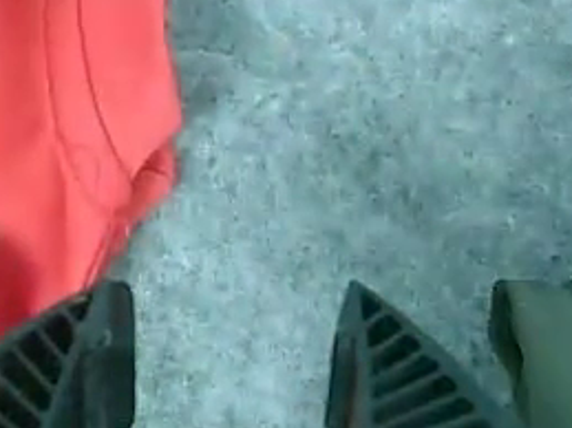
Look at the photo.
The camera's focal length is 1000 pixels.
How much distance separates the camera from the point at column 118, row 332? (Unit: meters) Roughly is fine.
~0.12 m
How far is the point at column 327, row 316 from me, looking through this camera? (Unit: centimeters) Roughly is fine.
~22 cm
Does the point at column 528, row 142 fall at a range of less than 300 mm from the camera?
yes
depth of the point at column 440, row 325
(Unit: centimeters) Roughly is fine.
~23 cm
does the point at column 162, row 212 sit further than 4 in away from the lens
yes
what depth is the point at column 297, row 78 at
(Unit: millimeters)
~219 mm
